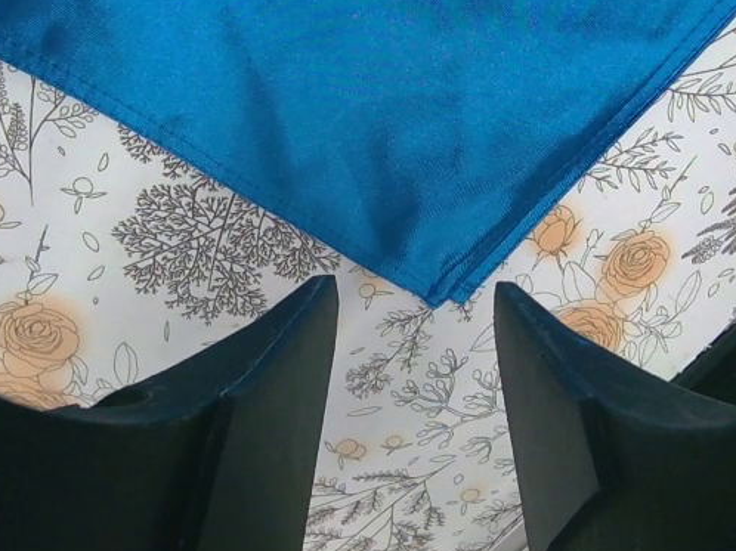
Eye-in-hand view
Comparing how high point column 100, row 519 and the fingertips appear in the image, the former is lower.
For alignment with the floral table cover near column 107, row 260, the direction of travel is left.
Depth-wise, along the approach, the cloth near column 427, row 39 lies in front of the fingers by 3 in.
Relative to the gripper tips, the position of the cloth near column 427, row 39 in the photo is higher.
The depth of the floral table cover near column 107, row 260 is 8 in.
